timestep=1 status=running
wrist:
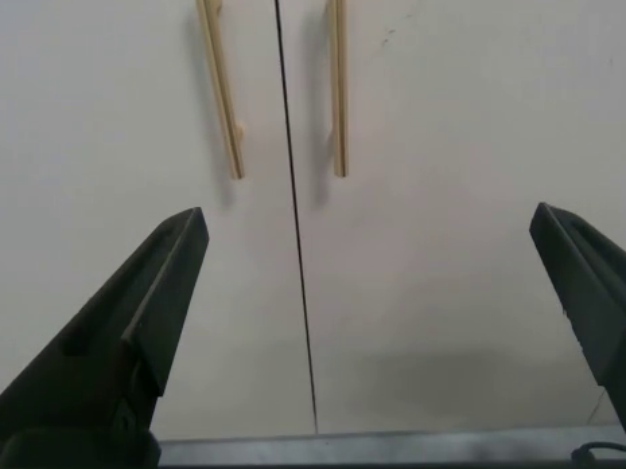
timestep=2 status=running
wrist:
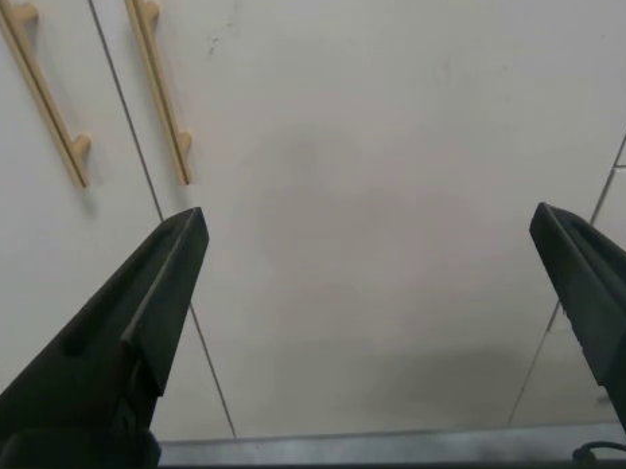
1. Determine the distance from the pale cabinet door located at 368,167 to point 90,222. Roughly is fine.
roughly 25cm
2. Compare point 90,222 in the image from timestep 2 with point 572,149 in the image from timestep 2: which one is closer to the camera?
point 572,149 in the image from timestep 2
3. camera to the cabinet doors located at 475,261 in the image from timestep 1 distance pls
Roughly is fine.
roughly 43cm
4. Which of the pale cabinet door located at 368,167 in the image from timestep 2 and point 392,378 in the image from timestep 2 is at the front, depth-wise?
the pale cabinet door located at 368,167 in the image from timestep 2
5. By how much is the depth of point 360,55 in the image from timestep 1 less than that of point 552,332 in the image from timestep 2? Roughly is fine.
20cm
